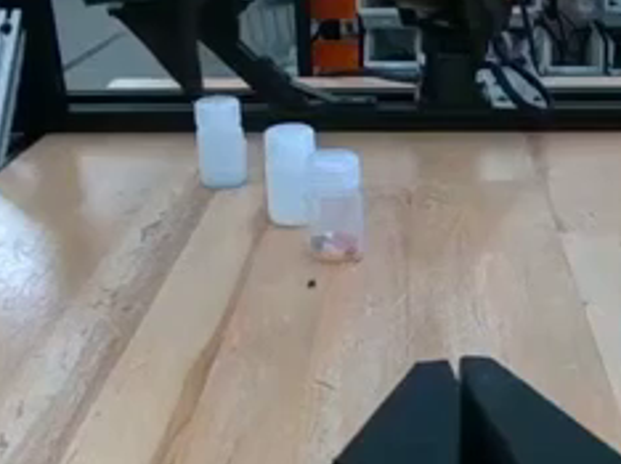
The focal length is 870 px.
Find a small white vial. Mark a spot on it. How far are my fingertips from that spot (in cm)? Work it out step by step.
Where the fingertips would meet: at (451, 394), depth ≈ 10.9 cm
Small white vial: at (338, 173), depth ≈ 51.5 cm
Forward = object depth − fingertip depth = 51.5 − 10.9 = 40.6 cm
Right of the fingertips ≈ -2.8 cm
Down from the fingertips ≈ -6.2 cm
Straight-line distance = √(forward² + right² + down²) = √(40.6² + (-2.8)² + (-6.2)²) = 41.2 cm
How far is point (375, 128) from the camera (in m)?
0.759
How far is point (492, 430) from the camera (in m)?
0.083
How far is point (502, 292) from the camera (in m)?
0.482
